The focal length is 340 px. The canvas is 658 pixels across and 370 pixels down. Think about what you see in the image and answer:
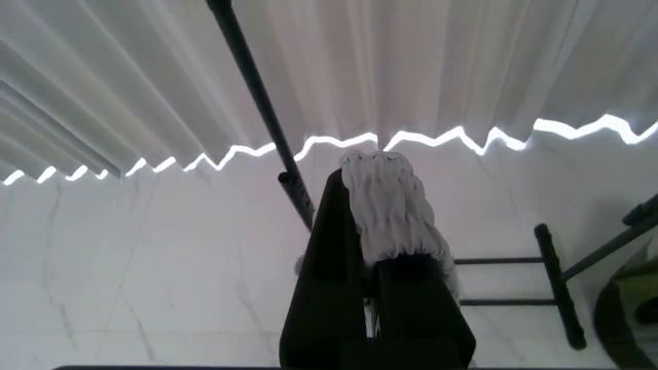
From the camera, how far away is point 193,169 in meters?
1.633

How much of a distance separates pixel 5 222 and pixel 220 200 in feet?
3.808

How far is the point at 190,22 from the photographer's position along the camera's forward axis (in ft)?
3.407

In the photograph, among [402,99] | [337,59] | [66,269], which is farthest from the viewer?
[66,269]

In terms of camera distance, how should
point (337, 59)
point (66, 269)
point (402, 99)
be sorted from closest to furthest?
1. point (337, 59)
2. point (402, 99)
3. point (66, 269)

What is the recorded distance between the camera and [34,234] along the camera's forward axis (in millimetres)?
1600

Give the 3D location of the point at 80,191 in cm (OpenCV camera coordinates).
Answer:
(-126.9, 2.8, 168.3)

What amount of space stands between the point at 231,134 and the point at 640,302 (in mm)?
1470

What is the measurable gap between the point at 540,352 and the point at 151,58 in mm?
1610

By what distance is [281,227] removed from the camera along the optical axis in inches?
55.16

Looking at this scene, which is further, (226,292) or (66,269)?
(66,269)

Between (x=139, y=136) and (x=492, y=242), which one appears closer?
(x=492, y=242)

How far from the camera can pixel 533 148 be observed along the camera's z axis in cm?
138.8

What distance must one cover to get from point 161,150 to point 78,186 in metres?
0.530

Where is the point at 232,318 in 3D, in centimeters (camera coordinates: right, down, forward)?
(-36.2, 49.8, 125.1)

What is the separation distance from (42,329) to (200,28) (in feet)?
4.472

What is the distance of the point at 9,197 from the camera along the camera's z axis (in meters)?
1.747

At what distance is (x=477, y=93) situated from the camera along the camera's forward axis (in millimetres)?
1241

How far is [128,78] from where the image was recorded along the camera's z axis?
122.9 cm

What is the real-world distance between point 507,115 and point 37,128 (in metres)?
1.992

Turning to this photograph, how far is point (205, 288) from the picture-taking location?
1325 millimetres

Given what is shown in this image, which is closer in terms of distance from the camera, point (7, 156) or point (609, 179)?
point (609, 179)

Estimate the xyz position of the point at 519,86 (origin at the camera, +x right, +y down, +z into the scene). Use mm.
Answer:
(693, -362, 1205)
